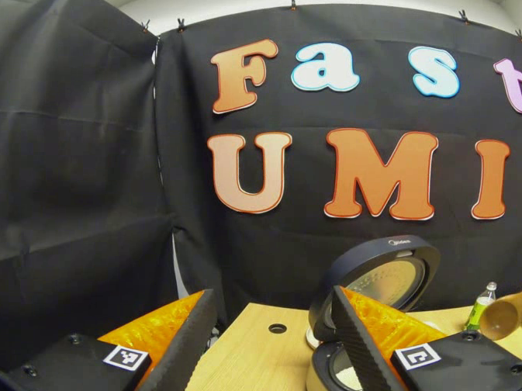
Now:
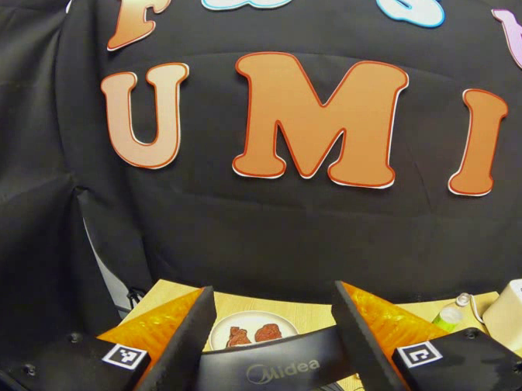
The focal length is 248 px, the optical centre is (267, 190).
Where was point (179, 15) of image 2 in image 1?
[275, 90]
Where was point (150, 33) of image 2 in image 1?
[253, 104]
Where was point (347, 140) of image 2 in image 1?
[401, 188]
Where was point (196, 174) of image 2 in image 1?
[293, 217]
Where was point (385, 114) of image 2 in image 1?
[424, 168]
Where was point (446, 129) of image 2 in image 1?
[465, 173]
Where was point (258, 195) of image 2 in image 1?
[341, 230]
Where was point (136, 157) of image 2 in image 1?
[240, 204]
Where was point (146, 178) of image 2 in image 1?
[247, 221]
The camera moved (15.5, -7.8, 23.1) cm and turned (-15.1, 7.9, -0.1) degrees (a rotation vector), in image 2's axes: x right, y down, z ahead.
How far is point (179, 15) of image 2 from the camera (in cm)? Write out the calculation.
In image 1: (275, 90)
Lens distortion: too large to triangulate
Estimated depth: about 46.4 cm
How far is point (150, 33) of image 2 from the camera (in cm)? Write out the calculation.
In image 1: (253, 104)
Lens distortion: too large to triangulate
Estimated depth: about 49.9 cm
